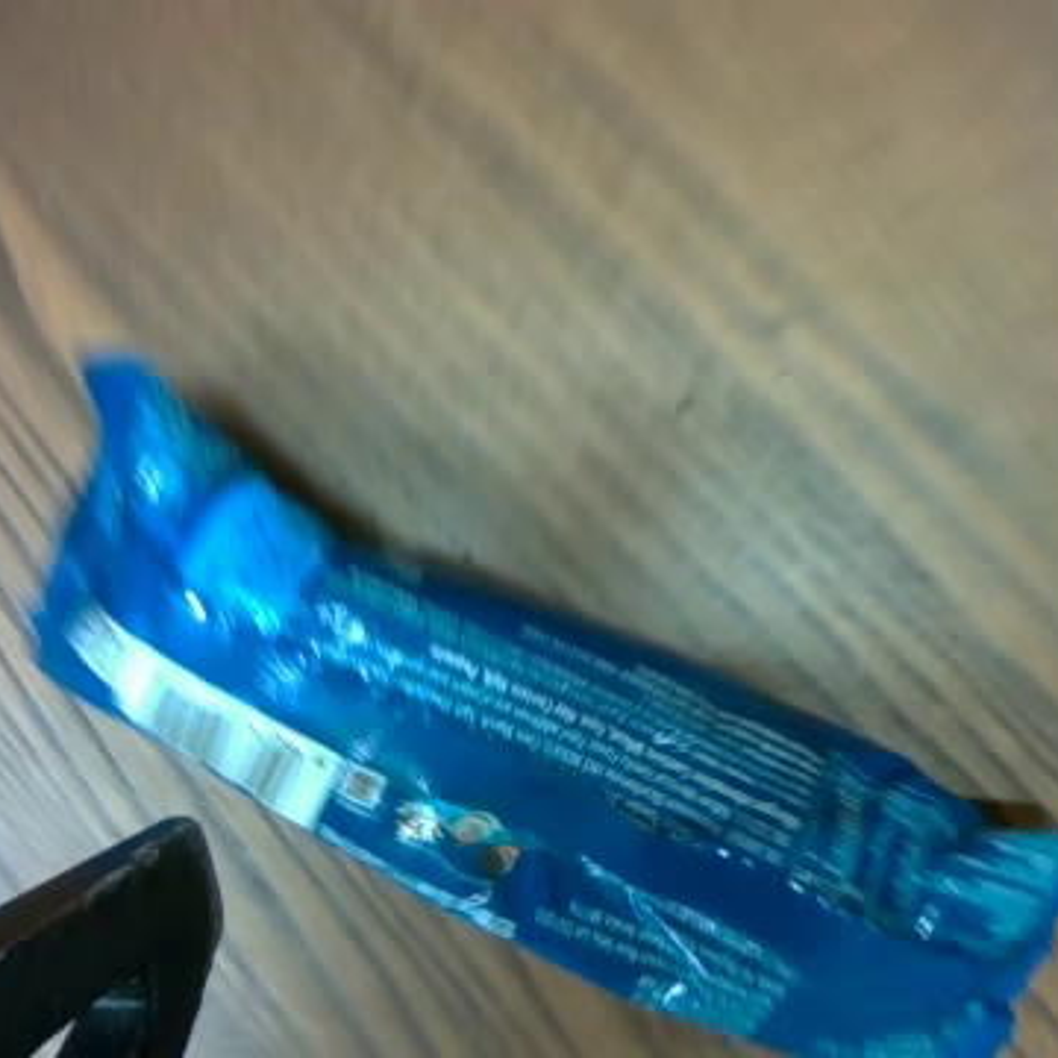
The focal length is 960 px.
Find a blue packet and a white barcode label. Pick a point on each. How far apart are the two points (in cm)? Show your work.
Blue packet: at (653, 824), depth: about 15.7 cm
White barcode label: at (286, 768), depth: about 15.2 cm
Gap across the image: about 6.0 cm
Depth gap = 15.7 - 15.2 = 0.5 cm
Total distance = sqrt(gap across the image^2 + depth gap^2) = sqrt(6.0^2 + 0.5^2) = 6.0 cm
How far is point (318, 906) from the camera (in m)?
0.18
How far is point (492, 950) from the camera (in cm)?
18.0
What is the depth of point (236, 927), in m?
0.18
